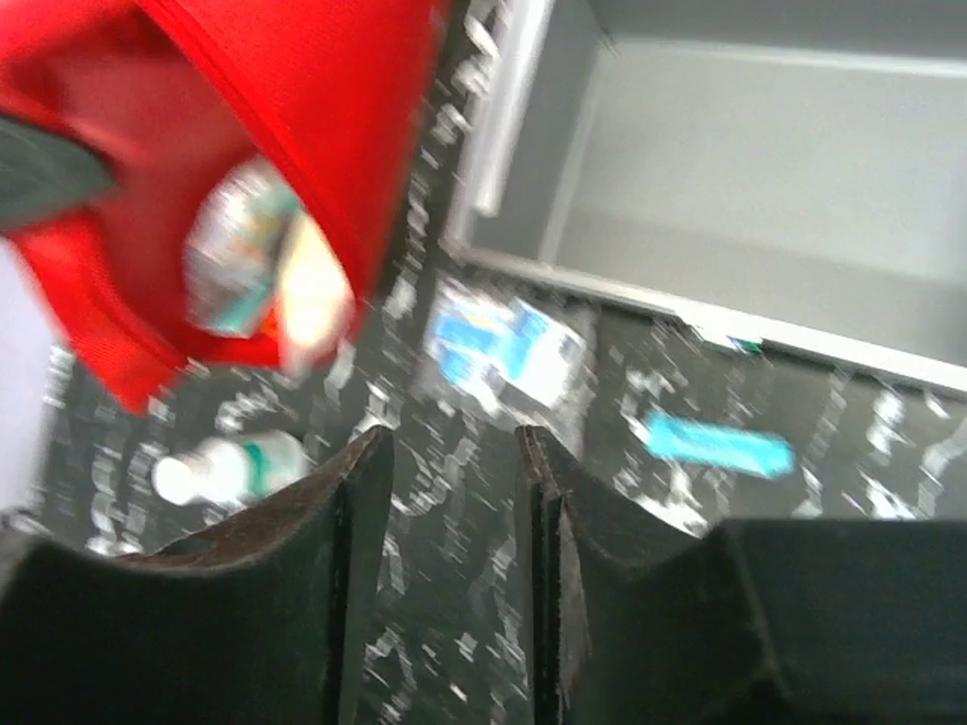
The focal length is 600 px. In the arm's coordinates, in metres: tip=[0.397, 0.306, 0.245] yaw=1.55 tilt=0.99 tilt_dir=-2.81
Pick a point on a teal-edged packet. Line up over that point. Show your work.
Teal-edged packet: pixel (676, 438)
Where the gripper would land: (636, 403)
Gap right in the image: about 0.023 m
Gap up in the image: about -0.020 m
Image right, in the arm's axes = (cos(yaw), sin(yaw)) = (cos(1.55), sin(1.55)) = (0.021, 1.000)
Image up, in the arm's axes = (-sin(yaw), cos(yaw)) = (-1.000, 0.021)
Move = gap right * image right + gap up * image up = 0.023 * (0.021, 1.000) + (-0.020) * (-1.000, 0.021) = (0.020, 0.023) m
Target = tip + move = (0.397, 0.306) + (0.020, 0.023) = (0.417, 0.329) m
Length of the move = sqrt(0.020^2 + 0.023^2) = 0.030 m
Lined up to begin with (within 0.02 m)? 0.030 >= 0.02, so no
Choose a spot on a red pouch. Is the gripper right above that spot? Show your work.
Red pouch: pixel (179, 89)
Where the gripper would land: (636, 403)
Gap right in the image: about -0.076 m
Gap up in the image: about 0.094 m
Image right, in the arm's axes = (cos(yaw), sin(yaw)) = (cos(1.55), sin(1.55)) = (0.021, 1.000)
Image up, in the arm's axes = (-sin(yaw), cos(yaw)) = (-1.000, 0.021)
Move = gap right * image right + gap up * image up = -0.076 * (0.021, 1.000) + 0.094 * (-1.000, 0.021) = (-0.096, -0.074) m
Target = tip + move = (0.397, 0.306) + (-0.096, -0.074) = (0.301, 0.232) m
Length of the move = sqrt((-0.096)^2 + (-0.074)^2) = 0.121 m
Lined up (within 0.02 m)? 0.121 >= 0.02, so no
